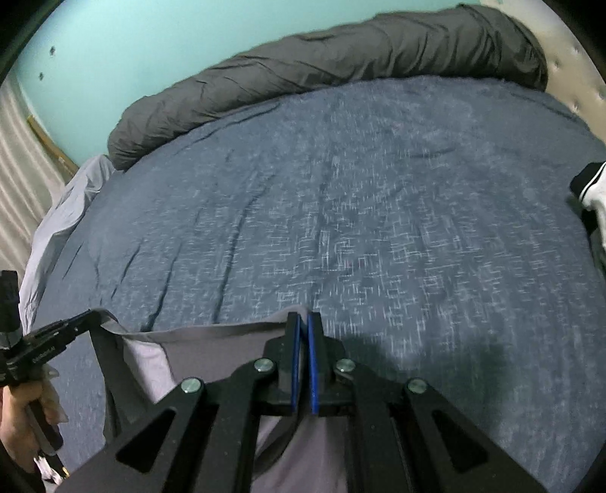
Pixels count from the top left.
Distance from camera to the spot at (197, 264): does it exceed 10 cm? Yes or no? Yes
Distance from camera to the spot at (238, 131): does it exceed 20 cm? Yes or no? Yes
Distance from camera to the spot at (427, 203): does it exceed 50 cm? Yes or no? No
